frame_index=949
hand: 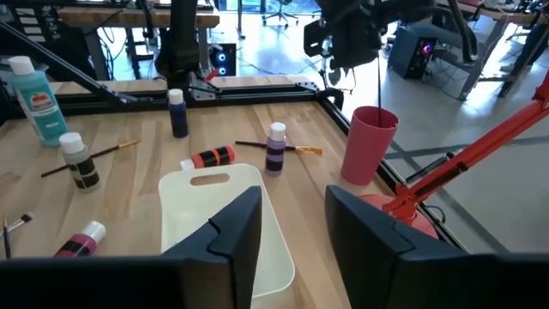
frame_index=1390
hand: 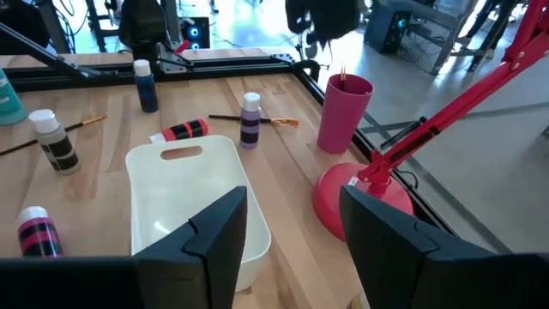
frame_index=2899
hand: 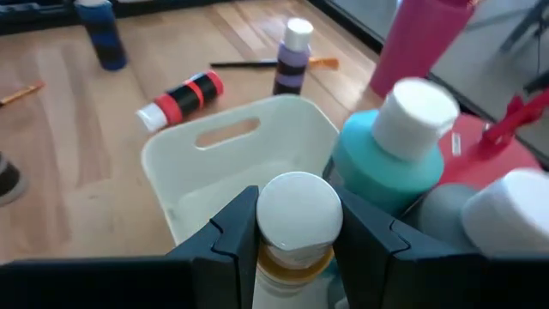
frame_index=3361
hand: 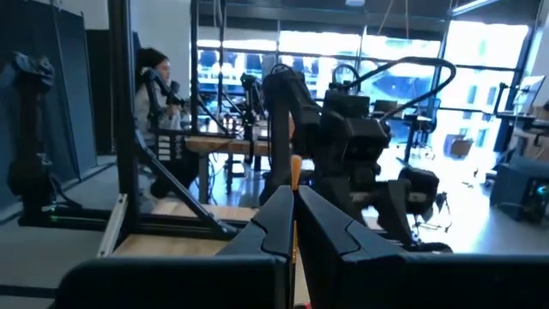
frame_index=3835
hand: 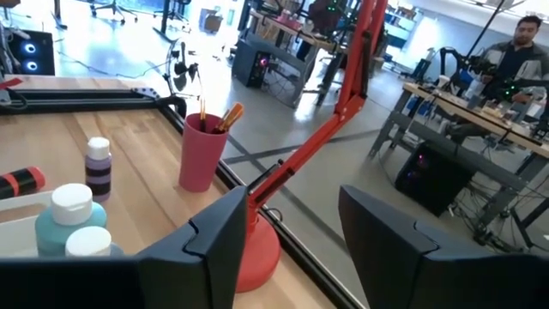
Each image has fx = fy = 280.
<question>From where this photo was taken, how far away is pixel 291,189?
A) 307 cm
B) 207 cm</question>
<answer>B) 207 cm</answer>
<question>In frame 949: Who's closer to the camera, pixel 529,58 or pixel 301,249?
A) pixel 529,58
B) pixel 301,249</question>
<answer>B) pixel 301,249</answer>
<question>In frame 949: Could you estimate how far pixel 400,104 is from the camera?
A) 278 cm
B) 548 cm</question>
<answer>A) 278 cm</answer>
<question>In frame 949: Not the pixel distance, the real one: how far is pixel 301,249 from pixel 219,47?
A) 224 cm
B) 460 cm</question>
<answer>A) 224 cm</answer>
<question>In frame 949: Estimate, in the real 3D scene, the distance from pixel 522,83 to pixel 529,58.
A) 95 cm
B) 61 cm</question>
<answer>B) 61 cm</answer>
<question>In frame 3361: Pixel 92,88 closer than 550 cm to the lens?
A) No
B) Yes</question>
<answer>B) Yes</answer>
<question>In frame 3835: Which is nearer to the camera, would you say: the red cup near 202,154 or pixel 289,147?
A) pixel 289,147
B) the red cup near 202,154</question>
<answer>B) the red cup near 202,154</answer>
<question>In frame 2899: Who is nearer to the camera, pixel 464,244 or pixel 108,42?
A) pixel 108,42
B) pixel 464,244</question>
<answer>B) pixel 464,244</answer>
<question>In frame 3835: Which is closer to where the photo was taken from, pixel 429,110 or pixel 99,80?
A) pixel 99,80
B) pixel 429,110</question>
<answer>A) pixel 99,80</answer>
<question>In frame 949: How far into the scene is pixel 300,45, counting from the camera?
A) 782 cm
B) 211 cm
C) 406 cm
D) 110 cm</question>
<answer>C) 406 cm</answer>
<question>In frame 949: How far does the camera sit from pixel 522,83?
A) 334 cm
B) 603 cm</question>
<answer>A) 334 cm</answer>
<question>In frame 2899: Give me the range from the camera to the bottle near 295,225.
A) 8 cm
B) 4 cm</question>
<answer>A) 8 cm</answer>
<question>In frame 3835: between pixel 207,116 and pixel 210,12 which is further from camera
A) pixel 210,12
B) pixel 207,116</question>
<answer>A) pixel 210,12</answer>
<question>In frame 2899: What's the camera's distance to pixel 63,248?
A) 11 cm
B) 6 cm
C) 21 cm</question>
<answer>C) 21 cm</answer>
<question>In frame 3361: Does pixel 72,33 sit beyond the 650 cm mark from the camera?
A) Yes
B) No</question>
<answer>B) No</answer>
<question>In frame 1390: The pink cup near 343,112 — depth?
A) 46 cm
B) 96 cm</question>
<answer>A) 46 cm</answer>
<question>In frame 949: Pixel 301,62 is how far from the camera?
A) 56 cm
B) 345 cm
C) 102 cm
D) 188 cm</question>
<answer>B) 345 cm</answer>
